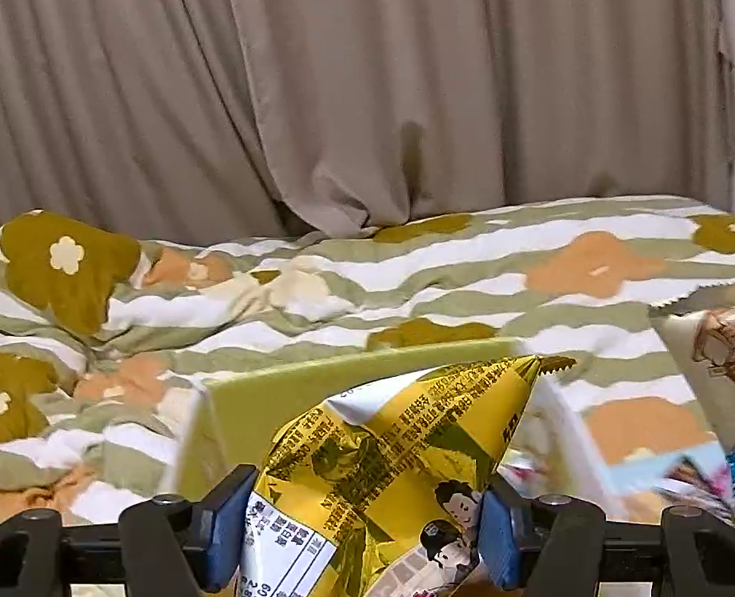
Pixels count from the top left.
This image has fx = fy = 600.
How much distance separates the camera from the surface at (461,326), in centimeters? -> Somewhere near 99.7 centimeters.
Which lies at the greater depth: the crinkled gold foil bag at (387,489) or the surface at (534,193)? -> The more distant is the surface at (534,193).
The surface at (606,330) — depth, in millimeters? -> It's about 916 millimeters away.
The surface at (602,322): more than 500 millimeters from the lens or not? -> yes
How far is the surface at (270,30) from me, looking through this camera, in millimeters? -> Depth: 1201 millimeters.
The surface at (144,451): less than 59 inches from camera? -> yes
